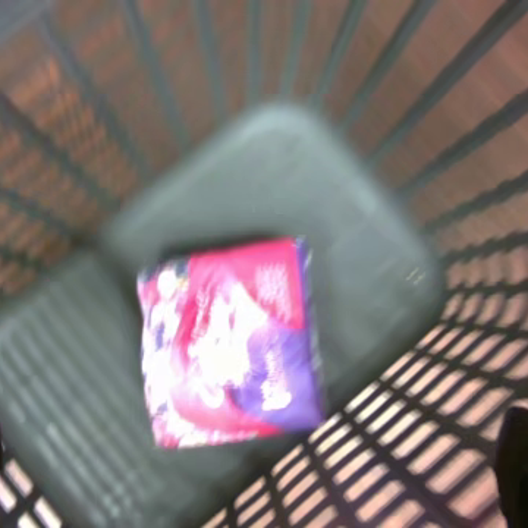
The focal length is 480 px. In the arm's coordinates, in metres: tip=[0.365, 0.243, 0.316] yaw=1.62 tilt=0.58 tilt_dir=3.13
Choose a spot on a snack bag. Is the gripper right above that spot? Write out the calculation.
Snack bag: pixel (229, 332)
Going straight down, the gripper lands at: (223, 353)
Gap right in the image ≈ 0.004 m
Gap up in the image ≈ 0.015 m
Image right, in the arm's axes = (cos(yaw), sin(yaw)) = (cos(1.62), sin(1.62)) = (-0.049, 0.999)
Image up, in the arm's axes = (-sin(yaw), cos(yaw)) = (-0.999, -0.049)
Move = gap right · image right + gap up · image up = 0.004 · (-0.049, 0.999) + 0.015 · (-0.999, -0.049) = (-0.015, 0.003) m
Target = tip + move = (0.365, 0.243) + (-0.015, 0.003) = (0.350, 0.246) m
Distance to move = √((-0.015)² + 0.003²) = 0.015 m
Lined up (within 0.02 m)? 0.015 < 0.02, so yes
